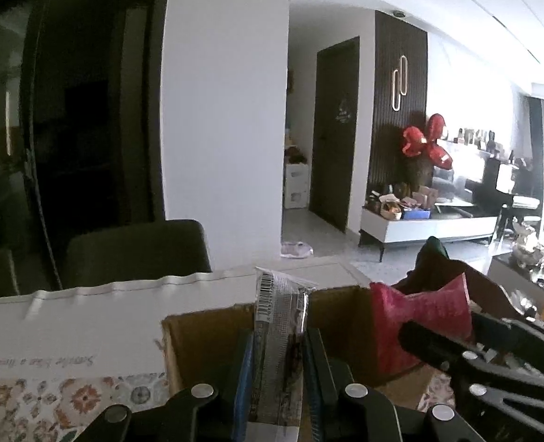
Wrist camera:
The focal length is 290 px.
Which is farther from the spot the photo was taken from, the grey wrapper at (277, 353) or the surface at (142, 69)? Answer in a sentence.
The farther one is the surface at (142, 69).

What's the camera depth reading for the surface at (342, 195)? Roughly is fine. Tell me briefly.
Looks like 10 ft.

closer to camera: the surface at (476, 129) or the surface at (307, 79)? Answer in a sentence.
It's the surface at (476, 129).

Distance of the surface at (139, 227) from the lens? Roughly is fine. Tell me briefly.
About 2 ft from the camera.

